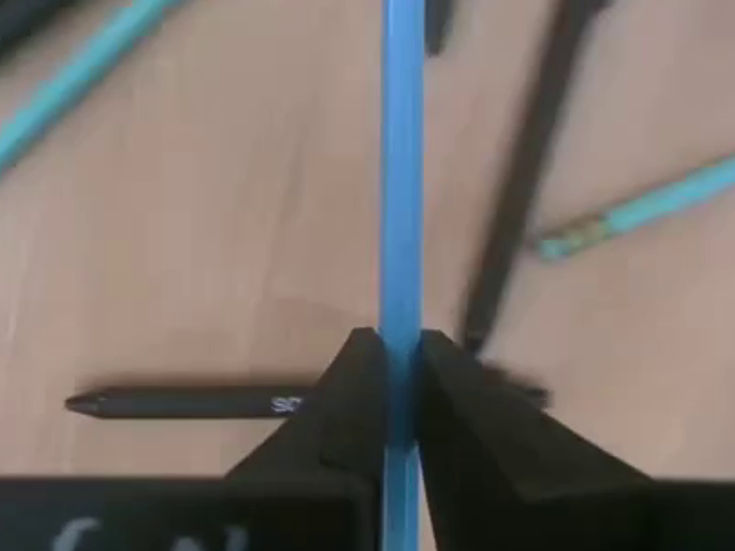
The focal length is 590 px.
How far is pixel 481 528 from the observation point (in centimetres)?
6.7

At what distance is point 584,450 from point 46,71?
0.156 meters

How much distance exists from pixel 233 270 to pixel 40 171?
59 mm

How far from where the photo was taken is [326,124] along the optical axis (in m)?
0.161

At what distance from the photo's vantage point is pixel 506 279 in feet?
0.570

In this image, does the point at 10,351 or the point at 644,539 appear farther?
the point at 10,351

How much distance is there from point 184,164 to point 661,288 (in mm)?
144

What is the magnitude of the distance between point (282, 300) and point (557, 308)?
82 mm

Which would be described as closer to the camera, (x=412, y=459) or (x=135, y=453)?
(x=412, y=459)

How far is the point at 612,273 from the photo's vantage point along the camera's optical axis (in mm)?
179

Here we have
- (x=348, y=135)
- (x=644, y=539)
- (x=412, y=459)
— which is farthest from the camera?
(x=348, y=135)

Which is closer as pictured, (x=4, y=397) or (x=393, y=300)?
(x=393, y=300)

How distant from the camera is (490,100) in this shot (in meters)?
0.163

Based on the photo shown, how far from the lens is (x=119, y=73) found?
0.503 ft

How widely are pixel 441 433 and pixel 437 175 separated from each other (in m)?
0.100

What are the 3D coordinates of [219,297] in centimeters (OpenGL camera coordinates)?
(-4.4, -0.6, -17.2)

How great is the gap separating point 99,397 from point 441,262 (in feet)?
0.357

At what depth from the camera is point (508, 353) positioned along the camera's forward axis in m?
0.183

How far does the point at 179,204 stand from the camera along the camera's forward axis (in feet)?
0.537

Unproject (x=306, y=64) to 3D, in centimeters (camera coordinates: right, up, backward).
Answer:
(-1.6, 5.6, -15.7)

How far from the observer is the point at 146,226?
0.165 metres

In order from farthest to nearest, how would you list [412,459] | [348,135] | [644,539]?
1. [348,135]
2. [412,459]
3. [644,539]

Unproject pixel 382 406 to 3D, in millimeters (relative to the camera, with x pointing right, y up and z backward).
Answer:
(2, -17, -78)
